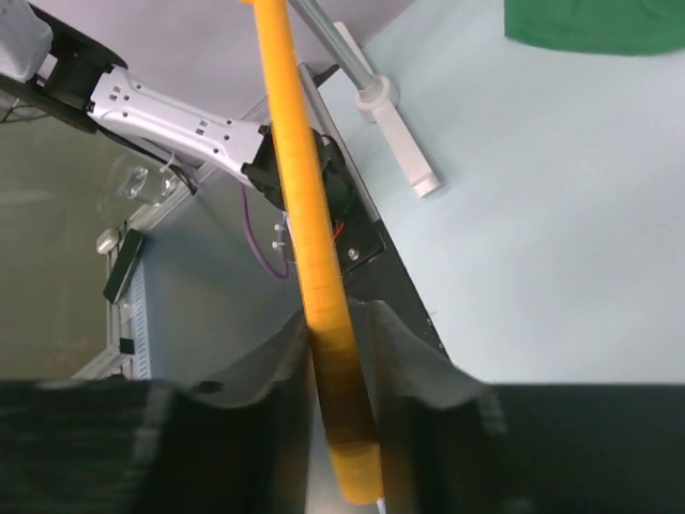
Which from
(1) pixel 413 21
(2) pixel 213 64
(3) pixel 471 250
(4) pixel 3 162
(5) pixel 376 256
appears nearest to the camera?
(3) pixel 471 250

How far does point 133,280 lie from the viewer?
2.679 feet

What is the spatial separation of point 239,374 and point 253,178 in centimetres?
38.7

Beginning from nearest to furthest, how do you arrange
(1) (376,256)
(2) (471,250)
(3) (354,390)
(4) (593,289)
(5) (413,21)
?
1. (3) (354,390)
2. (4) (593,289)
3. (2) (471,250)
4. (1) (376,256)
5. (5) (413,21)

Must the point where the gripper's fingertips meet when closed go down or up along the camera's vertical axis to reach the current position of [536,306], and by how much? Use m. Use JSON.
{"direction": "down", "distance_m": 0.027}

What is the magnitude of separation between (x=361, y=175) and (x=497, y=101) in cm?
18.9

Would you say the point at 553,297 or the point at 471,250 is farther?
the point at 471,250

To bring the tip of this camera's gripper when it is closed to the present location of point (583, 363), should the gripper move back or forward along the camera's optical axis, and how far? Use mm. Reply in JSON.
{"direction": "forward", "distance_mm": 204}

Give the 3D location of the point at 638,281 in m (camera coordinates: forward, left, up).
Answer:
(0.350, -0.246, -0.018)

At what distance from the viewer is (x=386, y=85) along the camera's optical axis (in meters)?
0.550

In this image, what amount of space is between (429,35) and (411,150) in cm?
19.6

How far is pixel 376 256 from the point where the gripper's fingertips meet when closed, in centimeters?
36.0

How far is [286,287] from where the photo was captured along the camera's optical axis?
576 millimetres

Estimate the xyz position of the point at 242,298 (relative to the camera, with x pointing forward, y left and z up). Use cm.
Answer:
(62.2, 15.6, -5.7)

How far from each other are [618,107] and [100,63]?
0.543 meters

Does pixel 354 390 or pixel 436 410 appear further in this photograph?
pixel 354 390

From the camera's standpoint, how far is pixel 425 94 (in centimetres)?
54.7

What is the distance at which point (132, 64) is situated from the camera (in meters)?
0.640

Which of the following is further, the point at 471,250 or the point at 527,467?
the point at 471,250

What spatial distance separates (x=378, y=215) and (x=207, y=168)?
1.389ft

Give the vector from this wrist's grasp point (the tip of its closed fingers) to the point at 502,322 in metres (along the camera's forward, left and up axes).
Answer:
(0.252, -0.151, -0.044)

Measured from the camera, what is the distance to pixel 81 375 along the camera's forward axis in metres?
0.782

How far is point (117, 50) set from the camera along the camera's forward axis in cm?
61.9

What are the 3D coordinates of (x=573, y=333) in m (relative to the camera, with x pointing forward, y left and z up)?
(0.365, -0.199, -0.065)

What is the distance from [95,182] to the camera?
85.3 centimetres

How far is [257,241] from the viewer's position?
2.113 feet

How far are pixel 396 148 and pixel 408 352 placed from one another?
1.492ft
